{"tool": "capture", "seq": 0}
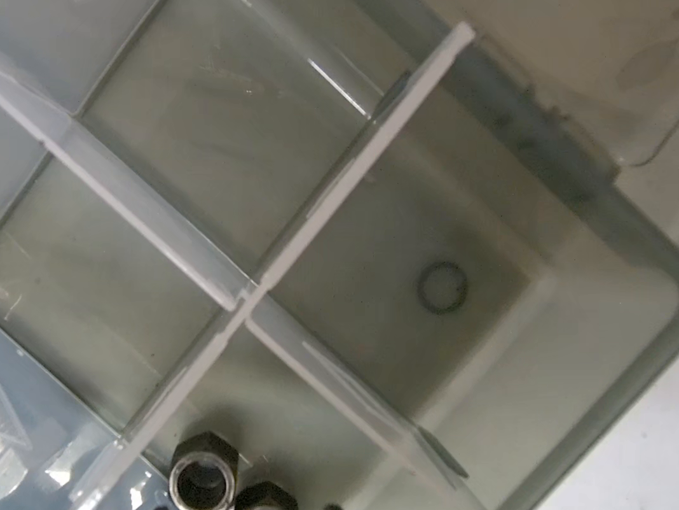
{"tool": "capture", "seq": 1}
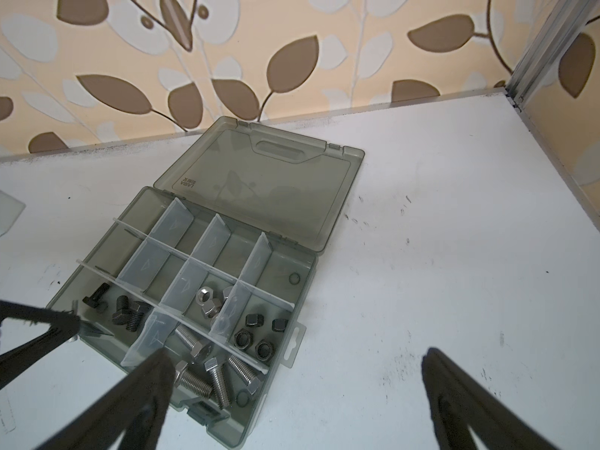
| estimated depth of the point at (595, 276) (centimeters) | 31.0 |
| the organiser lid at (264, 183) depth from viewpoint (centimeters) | 42.5 |
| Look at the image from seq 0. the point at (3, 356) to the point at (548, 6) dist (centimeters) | 18.7 |
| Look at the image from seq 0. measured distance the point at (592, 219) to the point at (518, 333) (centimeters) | 4.3 |
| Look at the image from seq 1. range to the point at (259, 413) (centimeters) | 28.5 |
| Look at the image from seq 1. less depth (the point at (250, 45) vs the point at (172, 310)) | point at (172, 310) |
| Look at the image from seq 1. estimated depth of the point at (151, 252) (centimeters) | 35.1 |
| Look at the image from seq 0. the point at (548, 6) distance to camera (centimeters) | 14.4 |
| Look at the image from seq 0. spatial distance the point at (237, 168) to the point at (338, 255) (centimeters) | 4.0 |
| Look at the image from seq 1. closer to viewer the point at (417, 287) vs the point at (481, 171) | point at (417, 287) |
